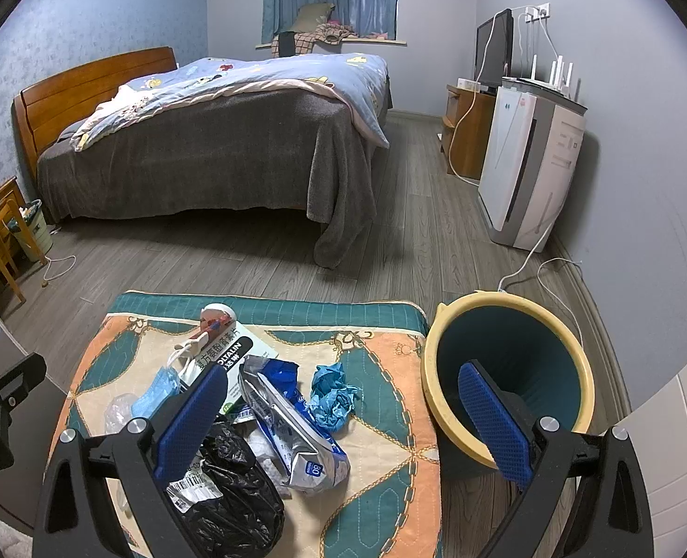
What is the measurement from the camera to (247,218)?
1.036 meters

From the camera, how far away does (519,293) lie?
30.33 inches

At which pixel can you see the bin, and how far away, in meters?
[509, 317], 0.387 meters

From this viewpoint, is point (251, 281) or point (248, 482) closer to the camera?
point (248, 482)

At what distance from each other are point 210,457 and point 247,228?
35.32 inches

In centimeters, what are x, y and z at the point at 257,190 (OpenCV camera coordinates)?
(-24.6, -25.6, 77.2)

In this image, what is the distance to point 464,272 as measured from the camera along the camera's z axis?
0.837 meters

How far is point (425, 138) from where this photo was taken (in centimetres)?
204.4

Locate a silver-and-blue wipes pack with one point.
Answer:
(295, 424)

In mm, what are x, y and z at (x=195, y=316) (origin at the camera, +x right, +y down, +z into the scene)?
(-215, 53, 378)

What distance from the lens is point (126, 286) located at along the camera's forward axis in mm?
758

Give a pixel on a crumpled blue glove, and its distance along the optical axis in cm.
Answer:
(332, 393), 27.5 cm

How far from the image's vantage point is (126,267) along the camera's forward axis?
0.829 metres

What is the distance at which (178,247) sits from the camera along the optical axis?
909 mm

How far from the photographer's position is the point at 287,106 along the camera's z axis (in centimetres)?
63.0

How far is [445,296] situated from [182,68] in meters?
2.570

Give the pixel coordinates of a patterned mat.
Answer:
(379,354)

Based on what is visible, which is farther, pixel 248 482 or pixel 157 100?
pixel 157 100

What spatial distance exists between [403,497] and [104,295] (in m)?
1.022

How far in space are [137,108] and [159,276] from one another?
2.155ft

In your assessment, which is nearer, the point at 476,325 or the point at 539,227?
the point at 476,325
